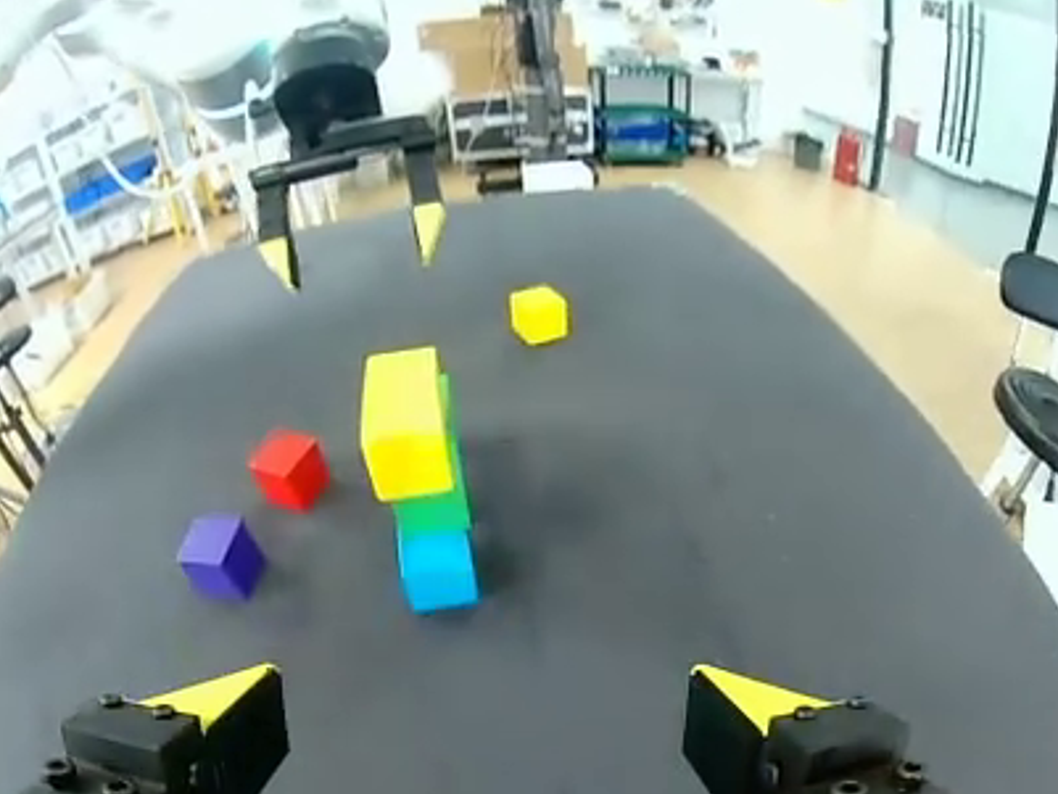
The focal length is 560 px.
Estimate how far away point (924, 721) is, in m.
0.175
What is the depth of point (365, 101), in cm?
30.4
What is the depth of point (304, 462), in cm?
28.8
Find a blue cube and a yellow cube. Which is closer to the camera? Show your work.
Blue cube: at (439, 571), depth ≈ 23.1 cm
Yellow cube: at (402, 418), depth ≈ 20.1 cm
Comparison: 20.1 < 23.1
Closer to the camera: yellow cube
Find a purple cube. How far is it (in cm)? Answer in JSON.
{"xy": [220, 557], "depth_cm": 23.7}
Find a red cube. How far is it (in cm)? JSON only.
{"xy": [291, 473], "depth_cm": 28.0}
